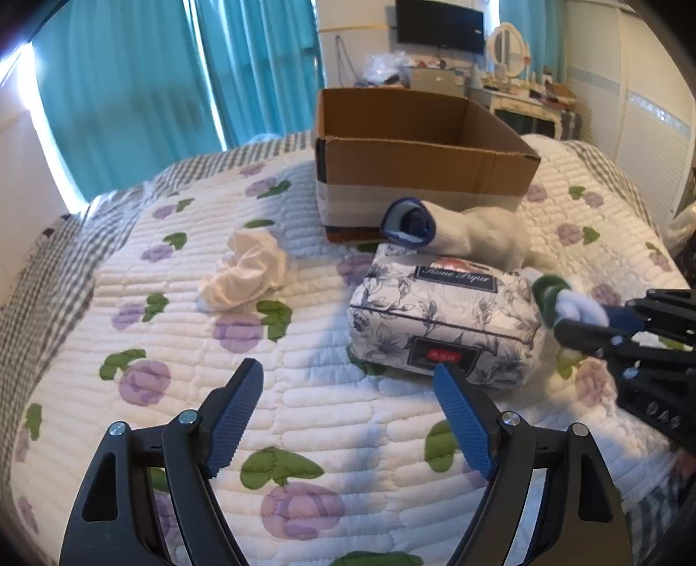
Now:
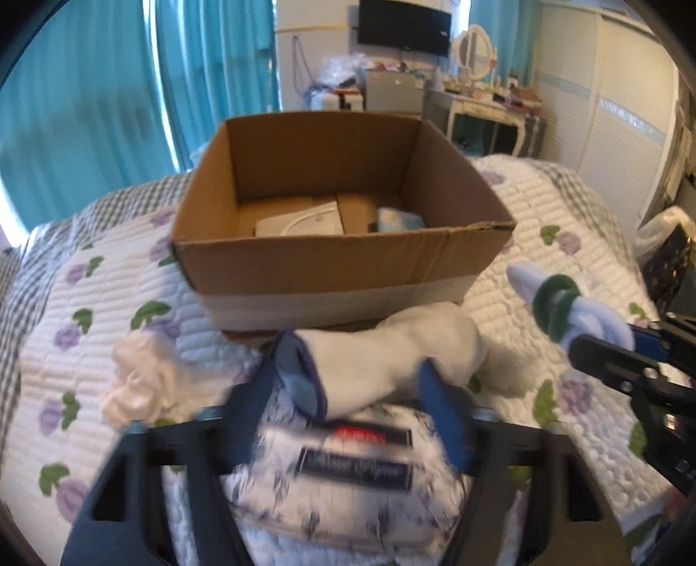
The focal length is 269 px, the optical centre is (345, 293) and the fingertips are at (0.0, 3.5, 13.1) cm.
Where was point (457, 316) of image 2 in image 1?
[509, 214]
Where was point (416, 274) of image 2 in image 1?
[476, 185]
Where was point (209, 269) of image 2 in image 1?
[342, 159]
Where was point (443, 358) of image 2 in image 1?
[502, 232]
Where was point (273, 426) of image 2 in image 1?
[390, 257]
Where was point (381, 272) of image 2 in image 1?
[455, 178]
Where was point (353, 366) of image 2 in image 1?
[448, 219]
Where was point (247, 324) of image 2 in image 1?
[354, 219]
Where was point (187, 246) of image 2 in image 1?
[331, 140]
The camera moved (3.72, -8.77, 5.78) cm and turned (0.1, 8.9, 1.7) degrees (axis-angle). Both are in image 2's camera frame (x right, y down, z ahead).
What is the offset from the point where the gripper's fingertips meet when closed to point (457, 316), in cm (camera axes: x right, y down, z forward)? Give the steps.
Same point in image 1: (509, 214)
Lens distortion: too large to triangulate
Depth by eye ~ 15.8 cm
Right of the camera ~ 7.0 cm
Down from the camera ~ 1.5 cm
Offset = (right, down, depth) - fingertips = (7.0, 1.5, 15.8) - (0.0, 3.5, 13.1) = (7.0, -2.0, 2.7) cm
Would the fingertips close on that exact spot? no
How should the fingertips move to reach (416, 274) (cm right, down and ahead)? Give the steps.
Same point in image 1: (476, 185)
Lens distortion: too large to triangulate
Depth by eye ~ 16.4 cm
Right of the camera = (x - centre x) * depth / focal length = (416 - 345) * 16.4 / 269 = 4.3 cm
Down from the camera = (y - centre y) * depth / focal length = (274 - 293) * 16.4 / 269 = -1.2 cm
Offset = (right, down, depth) - fingertips = (4.3, -1.2, 16.4) - (0.0, 3.5, 13.1) = (4.3, -4.7, 3.3) cm
Would the fingertips close on that exact spot? no
